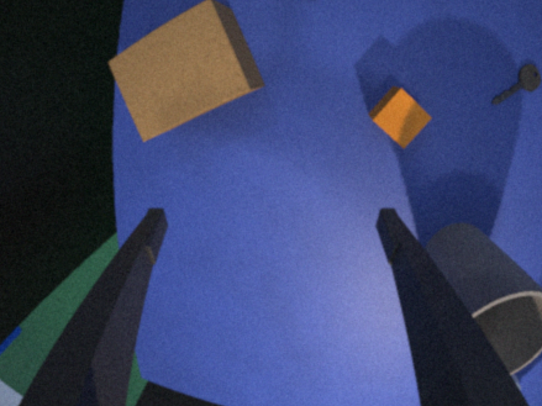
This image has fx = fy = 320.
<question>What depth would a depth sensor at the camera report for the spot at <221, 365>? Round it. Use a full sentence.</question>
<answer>Along the camera's viewing axis, the spot at <221, 365> is 37 cm out.</answer>
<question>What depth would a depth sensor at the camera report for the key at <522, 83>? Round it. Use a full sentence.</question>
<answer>Along the camera's viewing axis, the key at <522, 83> is 18 cm out.</answer>
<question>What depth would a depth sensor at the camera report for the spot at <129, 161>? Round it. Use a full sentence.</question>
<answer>Along the camera's viewing axis, the spot at <129, 161> is 28 cm out.</answer>
